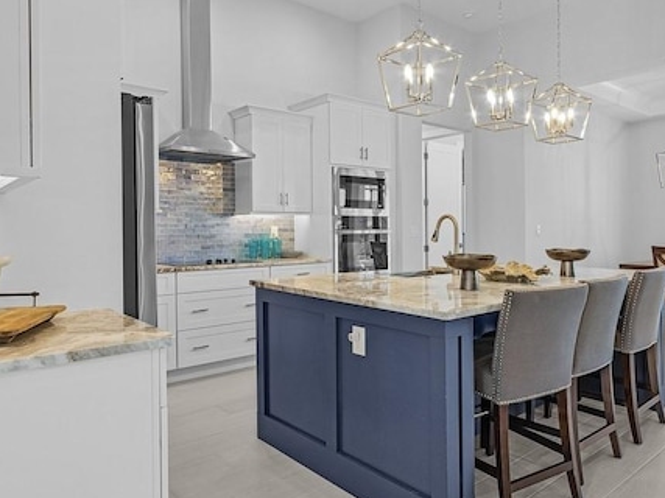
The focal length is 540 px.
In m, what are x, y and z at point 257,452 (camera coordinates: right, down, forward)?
(-0.40, 1.10, 3.00)

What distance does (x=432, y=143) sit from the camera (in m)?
7.71

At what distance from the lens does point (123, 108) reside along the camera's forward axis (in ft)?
9.92

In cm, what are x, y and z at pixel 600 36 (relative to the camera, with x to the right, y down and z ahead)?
(255, -203, 485)

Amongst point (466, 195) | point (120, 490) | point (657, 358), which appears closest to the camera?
point (120, 490)

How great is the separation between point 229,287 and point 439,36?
3.63 metres

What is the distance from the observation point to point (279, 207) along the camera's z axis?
5.03 meters

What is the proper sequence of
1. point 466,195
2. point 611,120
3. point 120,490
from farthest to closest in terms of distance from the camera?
1. point 611,120
2. point 466,195
3. point 120,490

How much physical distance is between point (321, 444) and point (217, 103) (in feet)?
11.3

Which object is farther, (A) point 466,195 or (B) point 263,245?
(A) point 466,195

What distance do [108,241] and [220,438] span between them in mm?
1367

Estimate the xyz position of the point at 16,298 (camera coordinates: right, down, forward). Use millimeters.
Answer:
(-1318, 201, 2366)

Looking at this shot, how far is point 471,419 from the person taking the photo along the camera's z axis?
2119 millimetres

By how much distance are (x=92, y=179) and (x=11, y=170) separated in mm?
909

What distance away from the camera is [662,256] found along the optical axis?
5.62 meters

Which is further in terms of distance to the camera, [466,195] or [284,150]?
[466,195]

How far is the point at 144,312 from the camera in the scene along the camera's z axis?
3309mm

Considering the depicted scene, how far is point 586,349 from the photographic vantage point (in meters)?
2.44

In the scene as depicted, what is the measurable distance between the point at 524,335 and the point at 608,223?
21.6ft

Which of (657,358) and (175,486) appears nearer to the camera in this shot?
(175,486)

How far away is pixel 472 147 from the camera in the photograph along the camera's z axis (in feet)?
20.9

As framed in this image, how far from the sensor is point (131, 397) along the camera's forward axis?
1.58 metres

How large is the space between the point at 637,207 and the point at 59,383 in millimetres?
8581
